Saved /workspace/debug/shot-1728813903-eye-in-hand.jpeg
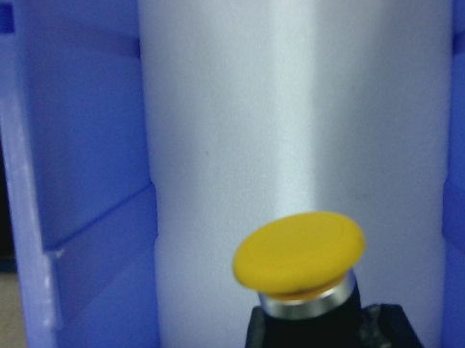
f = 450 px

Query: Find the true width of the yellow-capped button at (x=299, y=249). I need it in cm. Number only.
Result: 3.9
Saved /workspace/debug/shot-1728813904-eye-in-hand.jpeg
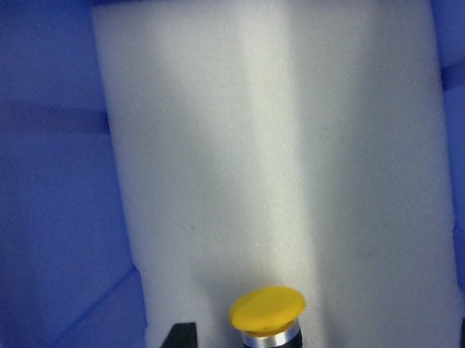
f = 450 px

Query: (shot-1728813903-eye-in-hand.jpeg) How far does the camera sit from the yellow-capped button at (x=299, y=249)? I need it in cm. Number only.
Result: 13.3
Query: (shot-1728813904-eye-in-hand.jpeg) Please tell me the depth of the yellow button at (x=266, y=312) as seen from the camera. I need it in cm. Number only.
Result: 21.6
